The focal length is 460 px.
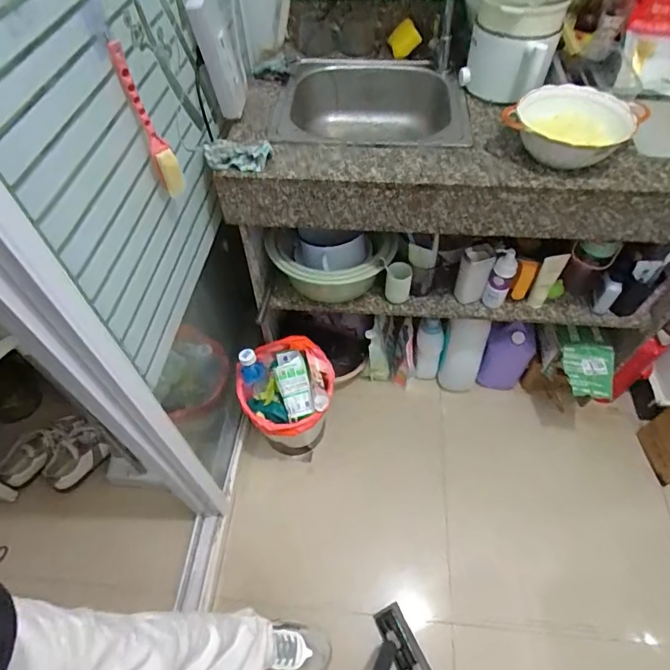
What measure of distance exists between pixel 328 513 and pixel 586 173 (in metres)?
1.058

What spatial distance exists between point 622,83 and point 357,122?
57.8 centimetres

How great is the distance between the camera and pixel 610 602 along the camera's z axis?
3.719 feet

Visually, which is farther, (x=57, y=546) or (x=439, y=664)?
(x=57, y=546)

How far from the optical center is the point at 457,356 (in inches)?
54.15

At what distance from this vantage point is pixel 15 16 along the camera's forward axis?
44.9 centimetres

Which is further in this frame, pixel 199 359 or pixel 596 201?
pixel 199 359

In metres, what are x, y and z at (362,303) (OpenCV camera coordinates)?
(0.068, -0.079, 1.133)

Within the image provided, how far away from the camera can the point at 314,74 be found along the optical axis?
3.482 feet

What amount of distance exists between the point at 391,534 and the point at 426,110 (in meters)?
1.132

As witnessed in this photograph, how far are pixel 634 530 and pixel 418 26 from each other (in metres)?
1.405

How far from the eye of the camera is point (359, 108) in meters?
1.139

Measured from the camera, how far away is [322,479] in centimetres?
133.7

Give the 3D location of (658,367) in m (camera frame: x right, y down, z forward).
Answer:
(0.908, 0.092, 1.278)

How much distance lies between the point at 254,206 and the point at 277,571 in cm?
97.6

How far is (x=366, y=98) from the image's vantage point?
1137 mm

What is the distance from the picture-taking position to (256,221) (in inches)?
35.87

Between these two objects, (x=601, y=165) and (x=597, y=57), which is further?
(x=597, y=57)

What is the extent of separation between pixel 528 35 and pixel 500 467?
43.63 inches

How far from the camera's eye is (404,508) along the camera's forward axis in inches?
51.11

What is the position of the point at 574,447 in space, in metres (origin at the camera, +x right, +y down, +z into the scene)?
(0.724, 0.340, 1.379)

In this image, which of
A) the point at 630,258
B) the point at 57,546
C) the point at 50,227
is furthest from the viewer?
the point at 57,546

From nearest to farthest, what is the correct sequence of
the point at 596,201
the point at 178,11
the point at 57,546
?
the point at 178,11 → the point at 596,201 → the point at 57,546
